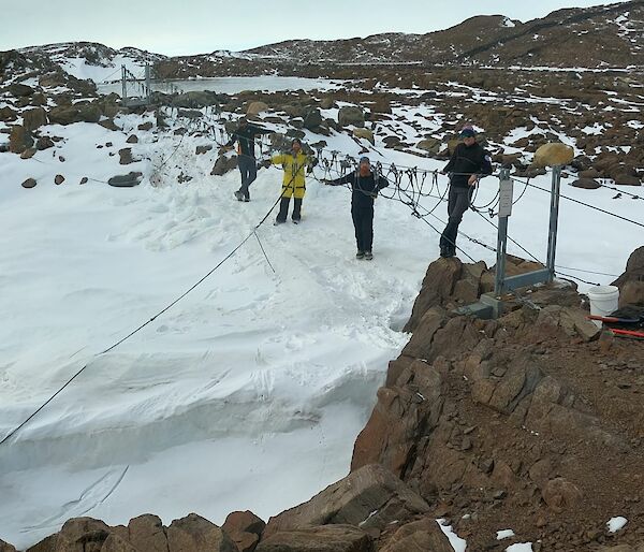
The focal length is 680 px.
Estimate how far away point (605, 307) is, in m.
6.168
